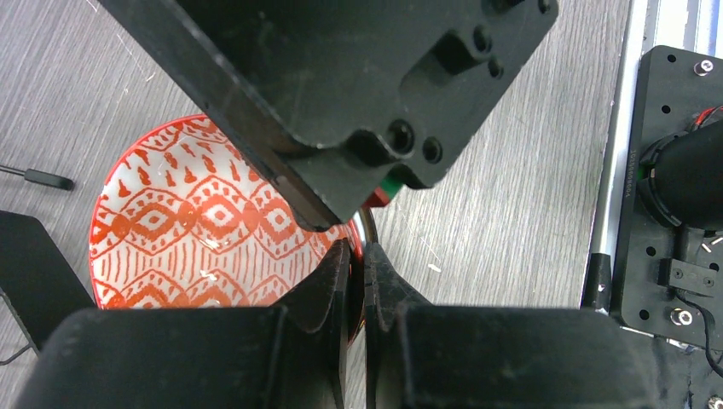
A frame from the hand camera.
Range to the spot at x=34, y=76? 253 millimeters
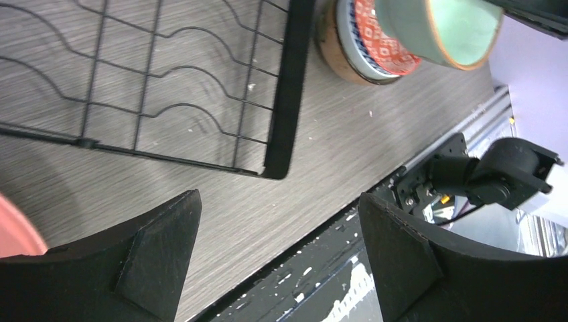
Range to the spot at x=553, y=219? 365 millimeters
